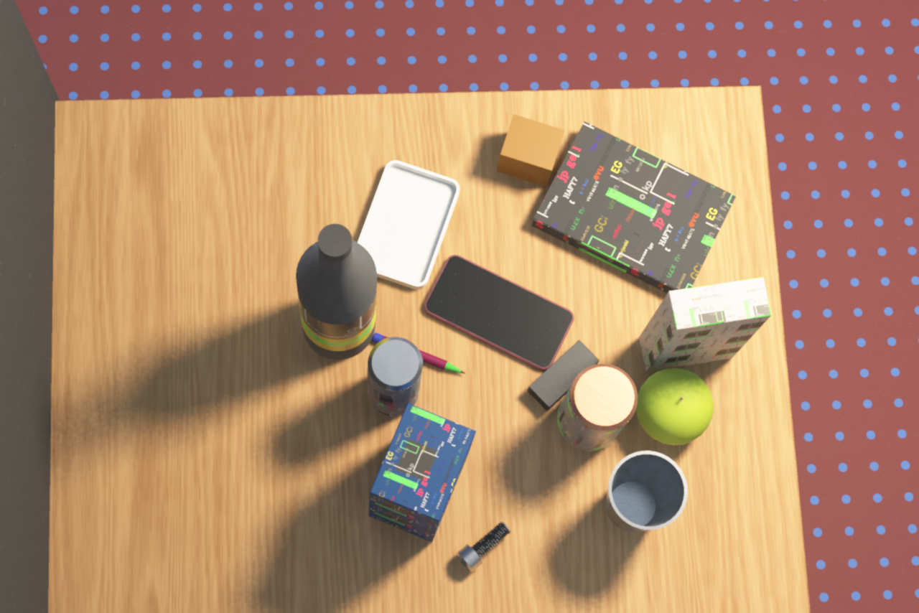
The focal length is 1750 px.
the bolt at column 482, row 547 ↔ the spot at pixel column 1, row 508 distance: 0.48m.
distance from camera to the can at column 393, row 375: 1.67m.
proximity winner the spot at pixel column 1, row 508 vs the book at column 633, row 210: The spot at pixel column 1, row 508.
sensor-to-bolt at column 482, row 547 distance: 1.75m.
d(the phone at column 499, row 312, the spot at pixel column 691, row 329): 0.24m.
